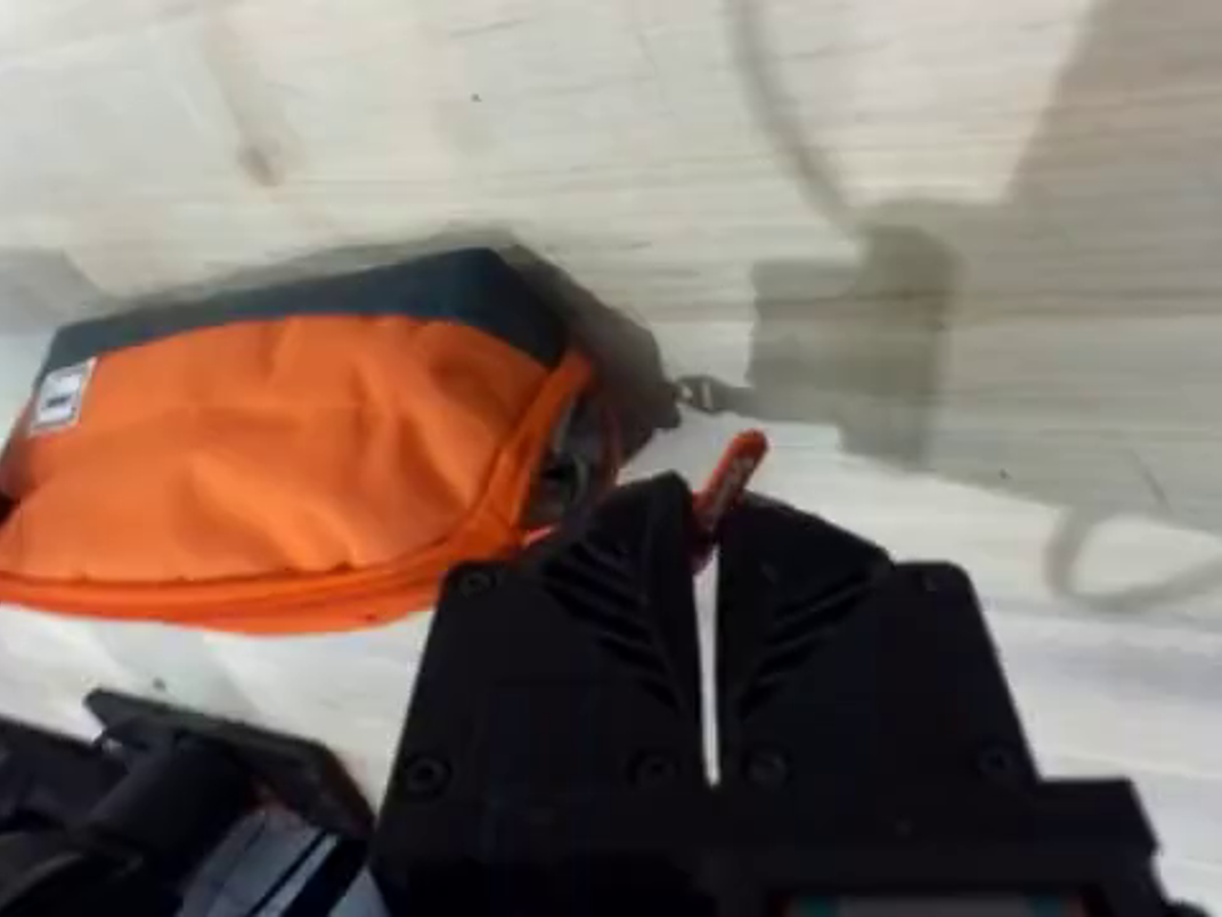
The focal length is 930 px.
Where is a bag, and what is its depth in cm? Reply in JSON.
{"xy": [304, 441], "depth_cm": 22.0}
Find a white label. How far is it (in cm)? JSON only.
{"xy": [57, 411], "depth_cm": 27.2}
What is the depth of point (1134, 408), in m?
0.203
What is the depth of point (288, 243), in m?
0.270
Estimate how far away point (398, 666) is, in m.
0.394
